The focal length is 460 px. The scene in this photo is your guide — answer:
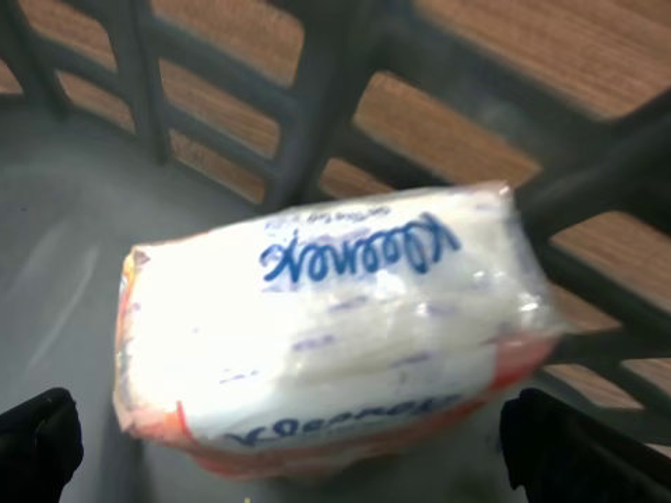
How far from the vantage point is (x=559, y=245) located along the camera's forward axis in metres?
0.074

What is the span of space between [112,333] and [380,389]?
84 mm

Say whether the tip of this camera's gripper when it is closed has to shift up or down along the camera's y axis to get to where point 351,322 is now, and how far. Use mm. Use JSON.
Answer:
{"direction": "up", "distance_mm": 25}

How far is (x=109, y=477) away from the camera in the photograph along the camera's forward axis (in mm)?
106

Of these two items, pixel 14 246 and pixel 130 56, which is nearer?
pixel 130 56

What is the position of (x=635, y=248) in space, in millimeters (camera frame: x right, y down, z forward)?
(42, 0, 67)

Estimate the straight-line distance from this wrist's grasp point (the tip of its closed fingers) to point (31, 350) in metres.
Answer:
0.069

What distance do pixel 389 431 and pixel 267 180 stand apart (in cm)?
5.9

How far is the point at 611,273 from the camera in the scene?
74 millimetres

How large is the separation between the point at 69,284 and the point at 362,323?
0.091 meters

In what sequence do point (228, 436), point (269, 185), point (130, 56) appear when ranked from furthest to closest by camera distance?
point (269, 185)
point (130, 56)
point (228, 436)

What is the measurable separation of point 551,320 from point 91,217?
0.356 ft

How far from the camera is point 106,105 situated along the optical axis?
0.326ft

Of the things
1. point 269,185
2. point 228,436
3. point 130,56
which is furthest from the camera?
point 269,185

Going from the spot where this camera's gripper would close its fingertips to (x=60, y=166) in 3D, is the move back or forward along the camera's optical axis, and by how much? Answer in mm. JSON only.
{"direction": "forward", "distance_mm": 19}

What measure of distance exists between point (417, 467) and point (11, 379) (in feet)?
0.346

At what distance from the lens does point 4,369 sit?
0.105 m

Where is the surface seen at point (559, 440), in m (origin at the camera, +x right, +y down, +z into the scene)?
(0.040, 0.034, 0.083)

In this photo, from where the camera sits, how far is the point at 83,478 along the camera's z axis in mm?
105

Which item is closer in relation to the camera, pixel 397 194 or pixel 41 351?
pixel 397 194

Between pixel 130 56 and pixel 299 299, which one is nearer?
pixel 299 299

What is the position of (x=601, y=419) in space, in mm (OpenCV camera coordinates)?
(67, 43, 120)

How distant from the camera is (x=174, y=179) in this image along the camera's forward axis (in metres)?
0.115

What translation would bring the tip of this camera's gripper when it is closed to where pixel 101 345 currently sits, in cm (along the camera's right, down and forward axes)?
(-5.1, -1.0, 1.6)

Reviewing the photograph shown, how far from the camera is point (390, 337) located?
55 millimetres

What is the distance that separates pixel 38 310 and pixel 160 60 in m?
0.073

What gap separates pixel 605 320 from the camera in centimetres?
8.5
